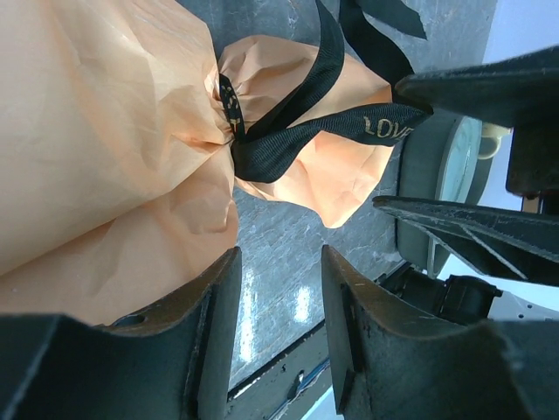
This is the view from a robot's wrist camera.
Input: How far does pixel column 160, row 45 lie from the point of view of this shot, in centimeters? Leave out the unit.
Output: 10.0
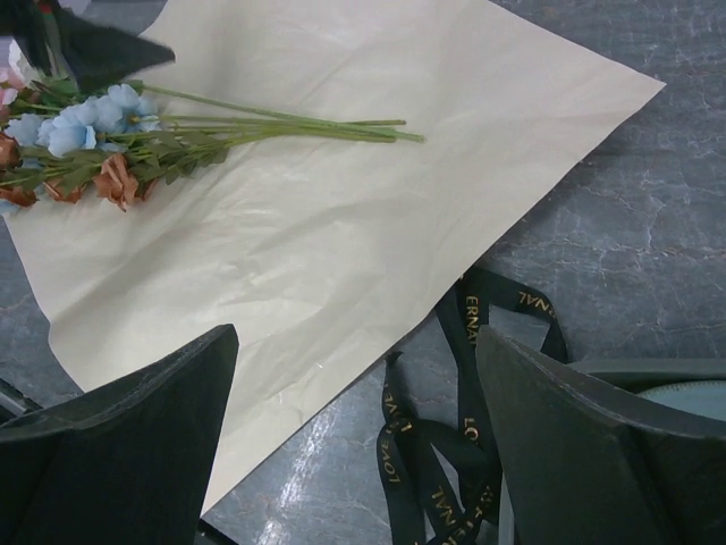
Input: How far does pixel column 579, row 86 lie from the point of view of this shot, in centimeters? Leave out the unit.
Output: 38.1
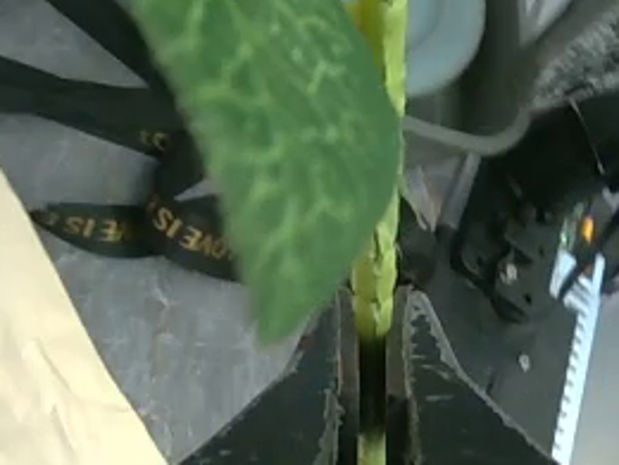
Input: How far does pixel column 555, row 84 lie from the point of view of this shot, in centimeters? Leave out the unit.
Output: 15.9
